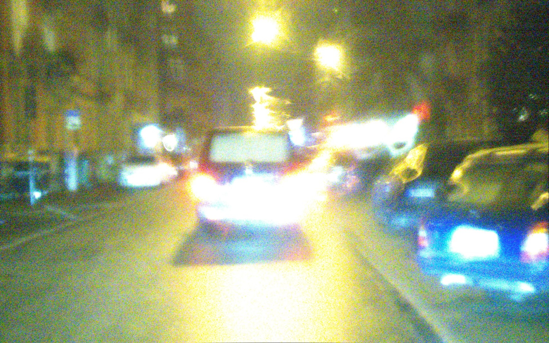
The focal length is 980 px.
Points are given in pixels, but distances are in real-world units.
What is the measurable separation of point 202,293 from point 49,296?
1.58m

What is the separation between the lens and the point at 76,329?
8.27 m

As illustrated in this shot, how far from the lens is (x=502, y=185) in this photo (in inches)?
334

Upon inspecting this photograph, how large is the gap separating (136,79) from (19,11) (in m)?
28.2

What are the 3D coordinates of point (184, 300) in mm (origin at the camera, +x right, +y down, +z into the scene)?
(-909, 1349, 10026)

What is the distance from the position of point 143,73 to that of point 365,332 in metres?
57.2

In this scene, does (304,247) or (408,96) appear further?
(408,96)

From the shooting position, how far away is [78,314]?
900 cm

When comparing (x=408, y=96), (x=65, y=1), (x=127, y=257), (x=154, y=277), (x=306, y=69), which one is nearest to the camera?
(x=154, y=277)

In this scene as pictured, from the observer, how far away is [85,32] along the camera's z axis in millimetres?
44082

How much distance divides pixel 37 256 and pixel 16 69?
60.5 ft

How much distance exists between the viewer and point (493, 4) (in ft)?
153

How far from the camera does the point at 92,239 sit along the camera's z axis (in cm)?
1668

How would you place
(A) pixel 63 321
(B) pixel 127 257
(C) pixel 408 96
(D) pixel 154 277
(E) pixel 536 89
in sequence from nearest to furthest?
(A) pixel 63 321
(D) pixel 154 277
(B) pixel 127 257
(E) pixel 536 89
(C) pixel 408 96

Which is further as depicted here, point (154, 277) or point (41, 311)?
point (154, 277)

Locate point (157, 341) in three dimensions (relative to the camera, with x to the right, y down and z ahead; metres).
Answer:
(-0.91, 1.37, 7.76)

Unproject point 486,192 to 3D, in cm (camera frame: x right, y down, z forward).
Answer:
(190, 21, 867)

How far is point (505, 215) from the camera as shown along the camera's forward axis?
27.9 feet

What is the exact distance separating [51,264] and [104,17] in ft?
123

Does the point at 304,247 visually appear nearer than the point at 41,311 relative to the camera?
No

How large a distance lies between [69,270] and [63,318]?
3.56m

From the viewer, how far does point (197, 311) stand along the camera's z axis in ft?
30.8

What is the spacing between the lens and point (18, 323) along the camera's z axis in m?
8.58
